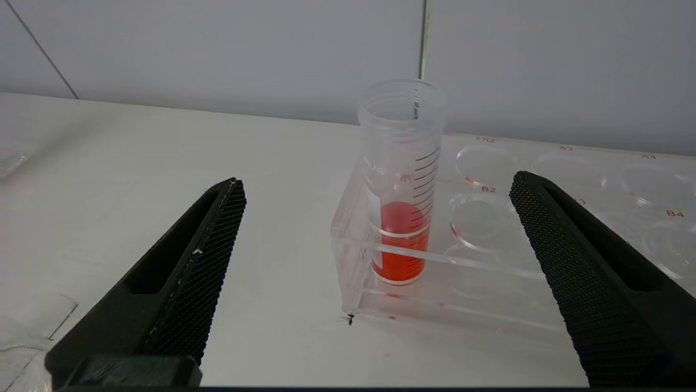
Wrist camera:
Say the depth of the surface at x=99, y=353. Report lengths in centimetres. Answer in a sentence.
In this image, the depth of the surface at x=99, y=353 is roughly 6.2 cm.

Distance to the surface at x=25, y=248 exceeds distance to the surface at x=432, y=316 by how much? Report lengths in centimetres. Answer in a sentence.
The depth gap between the surface at x=432, y=316 and the farther surface at x=25, y=248 is 5.8 cm.

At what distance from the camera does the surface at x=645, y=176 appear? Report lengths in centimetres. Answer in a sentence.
From the lens, the surface at x=645, y=176 is about 23.1 cm away.

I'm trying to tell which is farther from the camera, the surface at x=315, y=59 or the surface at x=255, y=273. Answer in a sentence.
Comparing the surface at x=255, y=273 and the surface at x=315, y=59, the more distant object is the surface at x=315, y=59.

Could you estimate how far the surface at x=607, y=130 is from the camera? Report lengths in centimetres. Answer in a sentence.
The photo places the surface at x=607, y=130 at a depth of 28.1 cm.

